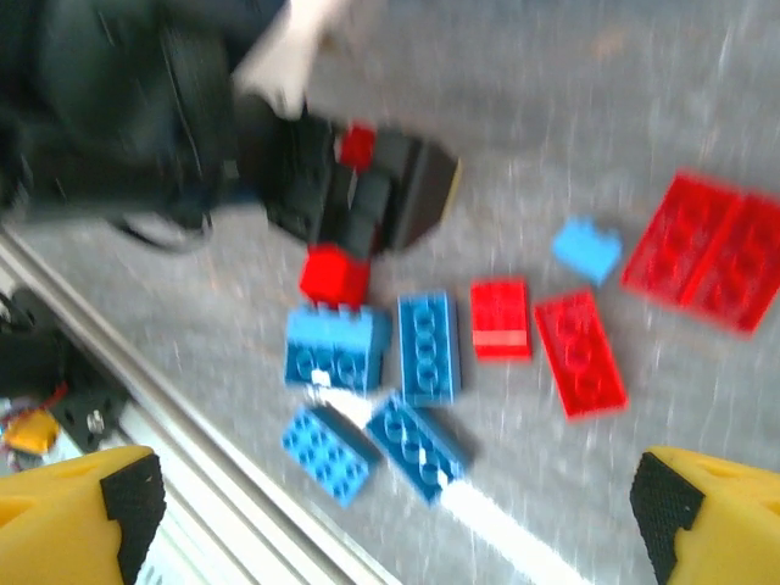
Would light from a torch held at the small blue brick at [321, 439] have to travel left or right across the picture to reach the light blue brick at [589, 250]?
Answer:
Right.
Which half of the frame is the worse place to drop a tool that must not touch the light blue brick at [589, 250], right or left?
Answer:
Right.
